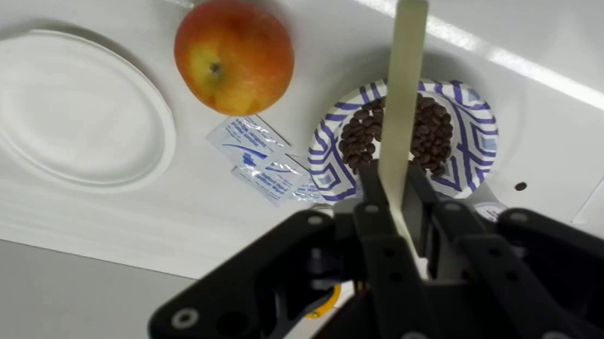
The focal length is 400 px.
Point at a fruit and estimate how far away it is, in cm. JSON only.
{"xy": [233, 49], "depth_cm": 23.7}
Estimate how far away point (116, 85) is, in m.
0.309
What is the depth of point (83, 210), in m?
0.397
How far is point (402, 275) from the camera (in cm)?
8.9
